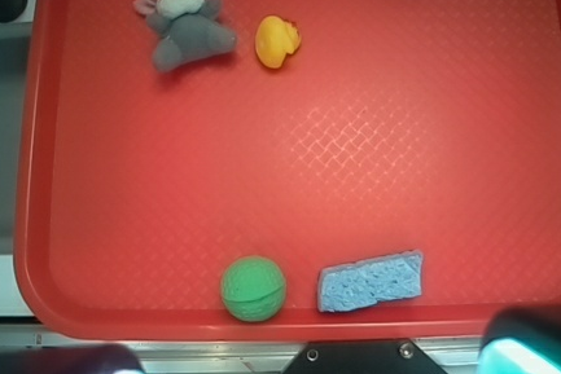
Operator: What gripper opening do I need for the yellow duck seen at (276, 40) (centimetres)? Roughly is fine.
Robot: 3 centimetres.
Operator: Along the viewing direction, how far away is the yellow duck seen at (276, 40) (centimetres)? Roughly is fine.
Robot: 29 centimetres.
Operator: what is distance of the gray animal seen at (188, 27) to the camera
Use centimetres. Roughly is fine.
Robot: 27 centimetres.
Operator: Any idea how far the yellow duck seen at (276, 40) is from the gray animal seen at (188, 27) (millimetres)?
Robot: 58 millimetres.
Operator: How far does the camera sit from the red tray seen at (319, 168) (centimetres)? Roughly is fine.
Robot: 30 centimetres.
